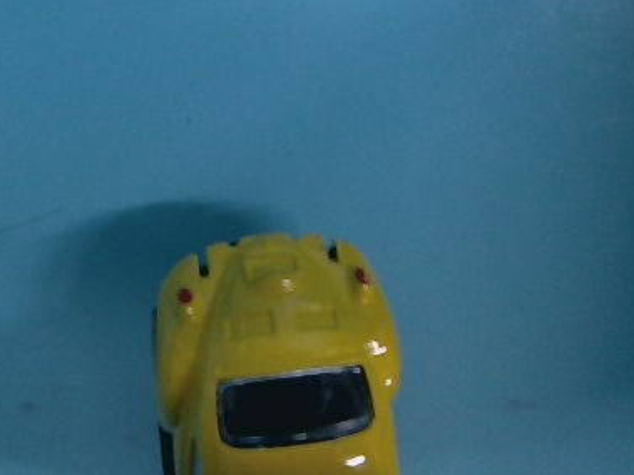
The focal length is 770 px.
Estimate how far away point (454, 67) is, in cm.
16.6
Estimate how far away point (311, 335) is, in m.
0.128
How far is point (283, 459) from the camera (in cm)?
12.0
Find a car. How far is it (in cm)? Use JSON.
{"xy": [276, 350], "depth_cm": 12.6}
